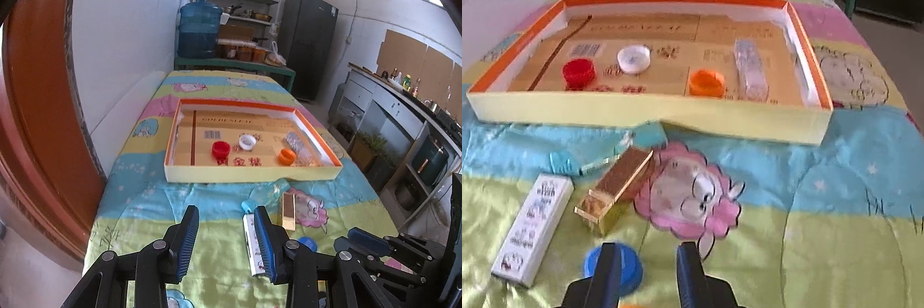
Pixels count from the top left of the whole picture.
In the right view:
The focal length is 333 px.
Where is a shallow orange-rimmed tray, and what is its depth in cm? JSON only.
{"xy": [645, 114], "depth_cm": 24.2}
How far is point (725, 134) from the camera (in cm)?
24.1
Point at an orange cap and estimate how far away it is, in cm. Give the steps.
Position in the image: (707, 82)
Edge pixels: (688, 81), (724, 84)
Apparent span = sqrt((724 - 688)^2 + (84 - 81)^2) = 36 px
Real span ≈ 3.2 cm
Distance from the camera = focal length * real span / apparent span = 333 * 3.2 / 36 = 29.6 cm
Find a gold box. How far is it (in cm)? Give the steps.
Position in the image: (615, 189)
Edge pixels: (605, 173), (634, 198)
Apparent span = sqrt((634 - 605)^2 + (198 - 173)^2) = 38 px
Real span ≈ 2.4 cm
Distance from the camera = focal length * real span / apparent span = 333 * 2.4 / 38 = 21.0 cm
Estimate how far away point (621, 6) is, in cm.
40.5
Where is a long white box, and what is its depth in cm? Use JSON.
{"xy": [534, 230], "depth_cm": 19.0}
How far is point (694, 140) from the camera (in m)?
0.243
